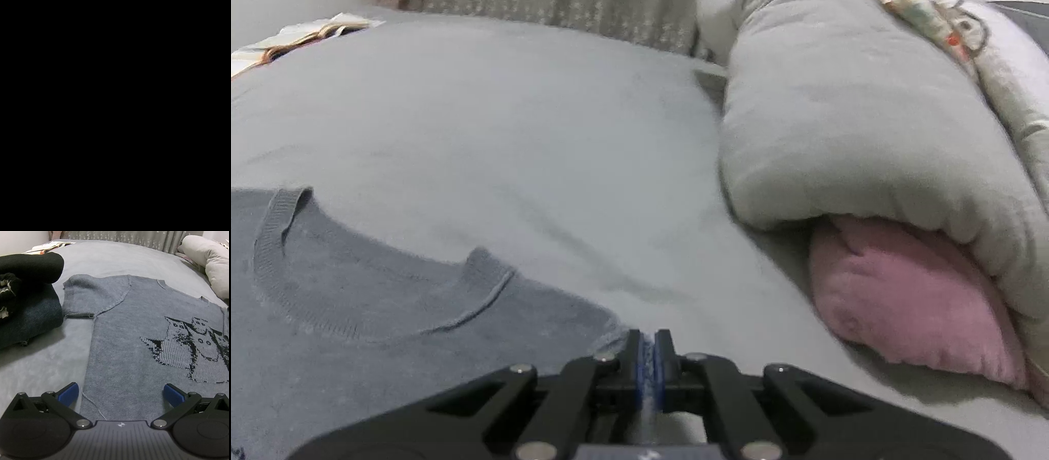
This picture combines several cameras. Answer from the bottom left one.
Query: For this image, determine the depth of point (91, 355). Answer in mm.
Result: roughly 167 mm
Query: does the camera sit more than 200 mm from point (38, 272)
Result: no
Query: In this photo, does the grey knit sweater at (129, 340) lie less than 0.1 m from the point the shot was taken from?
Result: no
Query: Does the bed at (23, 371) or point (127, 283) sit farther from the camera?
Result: point (127, 283)
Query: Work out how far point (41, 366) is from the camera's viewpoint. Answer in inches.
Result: roughly 6.1 in
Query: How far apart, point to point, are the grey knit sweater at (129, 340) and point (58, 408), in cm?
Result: roughly 14.2 cm
